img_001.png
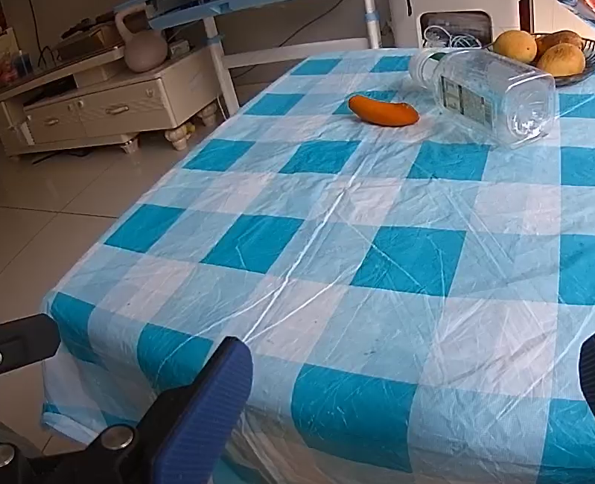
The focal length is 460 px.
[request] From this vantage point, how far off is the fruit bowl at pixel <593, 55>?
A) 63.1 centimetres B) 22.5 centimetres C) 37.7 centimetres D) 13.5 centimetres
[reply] C
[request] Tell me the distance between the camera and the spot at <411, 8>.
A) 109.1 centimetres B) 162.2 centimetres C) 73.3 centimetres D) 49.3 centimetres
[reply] A
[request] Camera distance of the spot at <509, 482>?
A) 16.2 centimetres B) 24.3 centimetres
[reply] A
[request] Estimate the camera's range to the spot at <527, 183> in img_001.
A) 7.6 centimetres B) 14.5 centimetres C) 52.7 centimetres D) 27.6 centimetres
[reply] D
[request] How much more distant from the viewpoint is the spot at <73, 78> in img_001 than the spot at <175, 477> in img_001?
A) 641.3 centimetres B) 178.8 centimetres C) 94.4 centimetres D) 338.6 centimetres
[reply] B
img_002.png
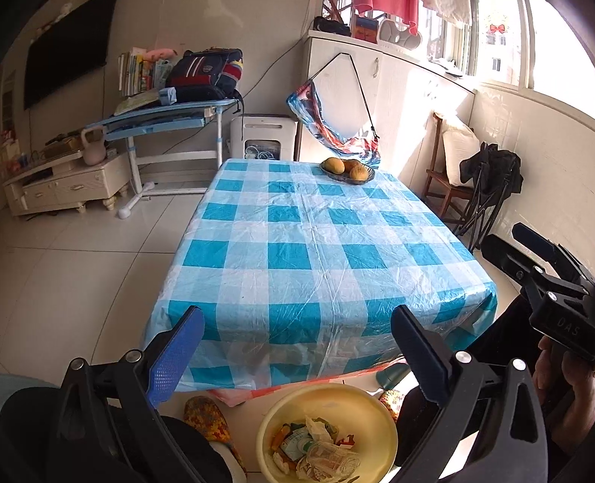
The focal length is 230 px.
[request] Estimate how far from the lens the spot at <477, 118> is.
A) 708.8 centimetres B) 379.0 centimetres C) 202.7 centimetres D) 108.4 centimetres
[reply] D
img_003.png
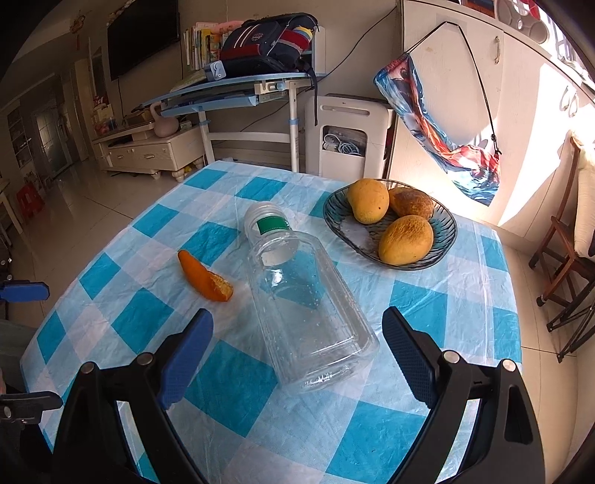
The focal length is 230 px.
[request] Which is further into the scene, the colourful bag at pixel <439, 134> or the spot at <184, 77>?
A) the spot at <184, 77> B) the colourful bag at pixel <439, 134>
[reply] A
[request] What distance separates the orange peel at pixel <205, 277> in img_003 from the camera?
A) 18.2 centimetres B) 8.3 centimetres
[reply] A
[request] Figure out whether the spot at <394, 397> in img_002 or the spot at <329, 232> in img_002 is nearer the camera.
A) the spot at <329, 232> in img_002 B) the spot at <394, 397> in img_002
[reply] A
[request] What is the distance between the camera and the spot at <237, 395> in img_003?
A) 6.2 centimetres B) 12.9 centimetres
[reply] B
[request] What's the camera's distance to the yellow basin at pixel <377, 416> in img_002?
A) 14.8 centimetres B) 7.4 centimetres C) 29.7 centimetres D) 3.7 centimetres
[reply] C
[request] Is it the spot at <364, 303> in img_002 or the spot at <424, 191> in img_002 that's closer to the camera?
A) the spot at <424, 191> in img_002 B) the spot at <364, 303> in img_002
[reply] B
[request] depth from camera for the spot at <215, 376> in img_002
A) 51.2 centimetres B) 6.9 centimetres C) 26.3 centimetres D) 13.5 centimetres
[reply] C
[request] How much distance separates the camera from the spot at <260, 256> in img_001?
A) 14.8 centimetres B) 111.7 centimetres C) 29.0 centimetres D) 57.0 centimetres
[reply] C
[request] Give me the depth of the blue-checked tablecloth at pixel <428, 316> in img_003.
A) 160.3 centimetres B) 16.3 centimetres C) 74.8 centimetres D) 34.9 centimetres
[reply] B
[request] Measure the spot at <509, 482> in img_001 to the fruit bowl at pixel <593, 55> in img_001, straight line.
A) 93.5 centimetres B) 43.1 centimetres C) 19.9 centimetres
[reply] B
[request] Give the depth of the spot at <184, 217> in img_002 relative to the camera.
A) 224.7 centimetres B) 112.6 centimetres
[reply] B
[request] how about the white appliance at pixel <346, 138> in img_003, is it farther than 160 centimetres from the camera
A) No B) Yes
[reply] A
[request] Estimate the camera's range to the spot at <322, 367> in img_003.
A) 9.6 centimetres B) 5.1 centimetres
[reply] A
